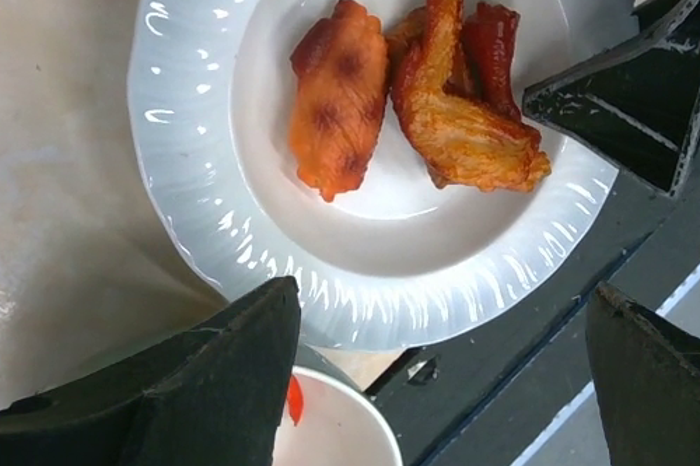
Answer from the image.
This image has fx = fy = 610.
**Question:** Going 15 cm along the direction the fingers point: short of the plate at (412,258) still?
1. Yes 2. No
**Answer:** 2. No

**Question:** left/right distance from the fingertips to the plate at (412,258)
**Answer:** 12 mm left

